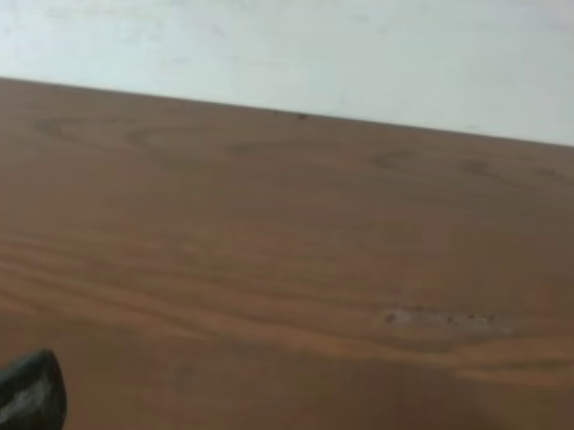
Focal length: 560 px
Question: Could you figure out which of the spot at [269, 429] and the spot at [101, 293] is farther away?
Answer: The farther one is the spot at [101, 293].

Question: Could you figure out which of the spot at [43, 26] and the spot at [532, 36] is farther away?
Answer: The farther one is the spot at [43, 26].

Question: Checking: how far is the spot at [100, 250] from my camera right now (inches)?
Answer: 15.8 inches from the camera.

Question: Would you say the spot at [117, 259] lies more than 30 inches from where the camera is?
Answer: Nope

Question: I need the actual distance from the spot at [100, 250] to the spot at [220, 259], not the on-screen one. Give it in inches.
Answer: Roughly 3.3 inches in a straight line.

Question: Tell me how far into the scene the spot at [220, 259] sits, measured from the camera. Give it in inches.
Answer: It's 15.7 inches away.

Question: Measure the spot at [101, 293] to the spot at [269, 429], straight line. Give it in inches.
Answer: Straight line: 5.8 inches.

